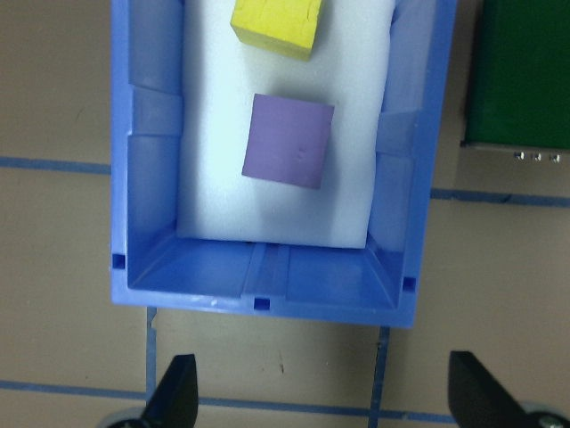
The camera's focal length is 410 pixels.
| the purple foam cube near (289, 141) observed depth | 29.2 cm |
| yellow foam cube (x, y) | (274, 25) |
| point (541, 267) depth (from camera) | 39.9 cm |
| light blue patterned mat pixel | no light blue patterned mat in this image |
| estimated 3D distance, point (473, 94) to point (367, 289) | 16.9 cm |
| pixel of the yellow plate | not found |
